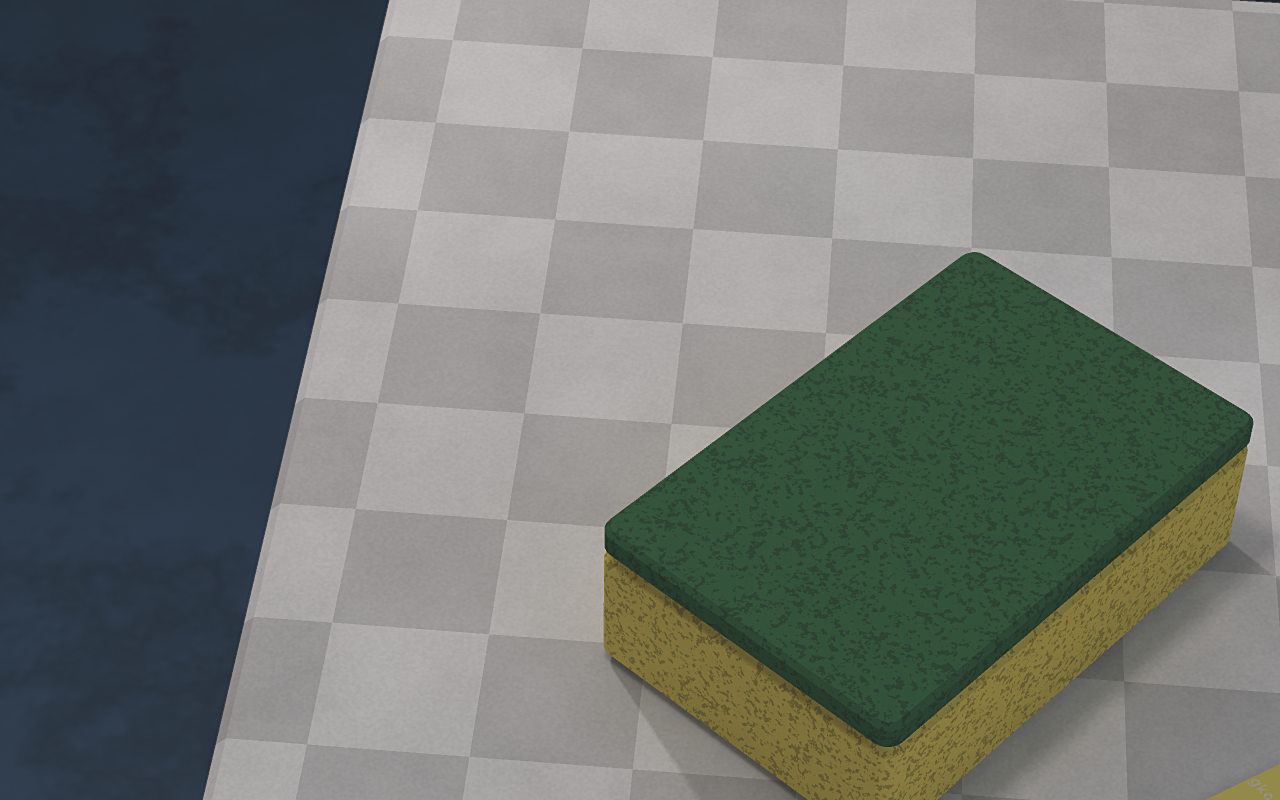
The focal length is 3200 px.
**Quick one: depth of the point at (22, 167)?
(a) 0.88 meters
(b) 0.48 meters
(c) 0.26 meters
(d) 1.63 meters**
(d)

**Kindly provide the distance between the point at (785, 470) and the sponge at (922, 537). In m, please.**
0.03 meters

**Find the distance between the sponge at (922, 537) and the camera.
(a) 0.14 meters
(b) 0.28 meters
(c) 0.55 meters**
(c)

**Which one's further back, the point at (785, 470) or the point at (215, 393)?
(a) the point at (785, 470)
(b) the point at (215, 393)**
(b)

**Distance of the point at (215, 393) relative to the point at (68, 58)?
(a) 0.15 meters
(b) 0.27 meters**
(b)

**Distance of the point at (68, 58) from the lens?
(a) 3.67 meters
(b) 1.69 meters
(c) 7.95 meters**
(b)

